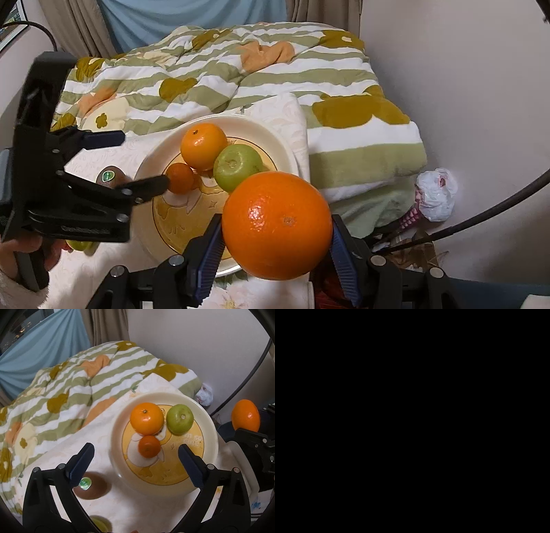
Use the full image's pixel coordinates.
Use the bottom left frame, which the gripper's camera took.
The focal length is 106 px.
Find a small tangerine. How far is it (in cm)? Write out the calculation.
Location: (149, 448)
Opposite edges: (140, 439), (157, 454)
Size in the image = sqrt((157 - 140)^2 + (454 - 439)^2) = 23 px
True size ≈ 3.6 cm
Distance from the camera = focal length * true size / size in the image = 106 * 3.6 / 23 = 16.6 cm
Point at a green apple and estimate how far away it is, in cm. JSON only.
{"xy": [180, 419], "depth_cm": 16.0}
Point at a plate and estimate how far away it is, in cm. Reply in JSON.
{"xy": [210, 429], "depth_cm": 16.8}
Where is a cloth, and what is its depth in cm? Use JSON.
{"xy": [60, 450], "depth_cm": 18.8}
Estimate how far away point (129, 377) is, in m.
0.51
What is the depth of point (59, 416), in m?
0.44
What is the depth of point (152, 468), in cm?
16.2
